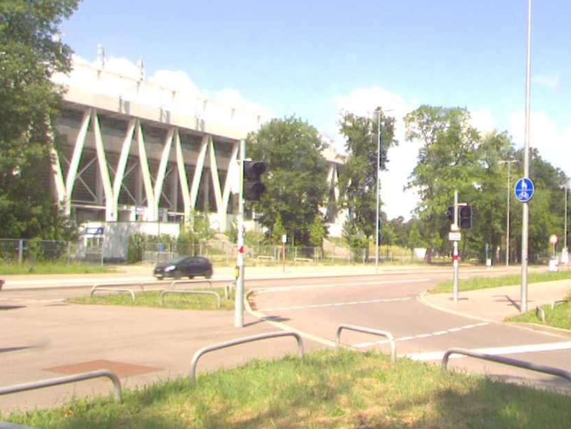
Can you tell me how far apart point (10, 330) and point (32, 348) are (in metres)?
2.21

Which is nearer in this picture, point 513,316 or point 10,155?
point 513,316

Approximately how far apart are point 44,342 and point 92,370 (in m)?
2.78

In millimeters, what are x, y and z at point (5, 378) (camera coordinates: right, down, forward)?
(-3131, 1803, 8183)

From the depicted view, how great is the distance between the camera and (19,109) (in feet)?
154

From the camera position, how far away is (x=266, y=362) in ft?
27.5

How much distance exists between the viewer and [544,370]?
8460 mm

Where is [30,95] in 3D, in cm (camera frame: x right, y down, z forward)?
(-1633, -740, 4754)

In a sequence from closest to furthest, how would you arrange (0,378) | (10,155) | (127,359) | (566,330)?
(0,378) < (127,359) < (566,330) < (10,155)

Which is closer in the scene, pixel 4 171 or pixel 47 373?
pixel 47 373

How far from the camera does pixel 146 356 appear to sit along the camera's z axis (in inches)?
378

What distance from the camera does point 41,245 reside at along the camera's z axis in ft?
163

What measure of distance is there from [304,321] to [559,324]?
5.54 meters

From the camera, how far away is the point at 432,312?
17.9 meters

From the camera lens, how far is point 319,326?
13.7 m

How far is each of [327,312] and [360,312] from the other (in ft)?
3.02

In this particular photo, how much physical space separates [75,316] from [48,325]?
182 centimetres

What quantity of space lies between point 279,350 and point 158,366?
1968mm

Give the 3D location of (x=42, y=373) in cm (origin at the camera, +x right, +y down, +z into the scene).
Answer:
(-282, 182, 843)

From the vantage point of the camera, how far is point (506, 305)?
19.5 m

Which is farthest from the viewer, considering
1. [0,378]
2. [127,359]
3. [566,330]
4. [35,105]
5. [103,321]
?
[35,105]

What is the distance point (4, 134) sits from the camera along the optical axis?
48.2 metres

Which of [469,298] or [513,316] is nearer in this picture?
[513,316]
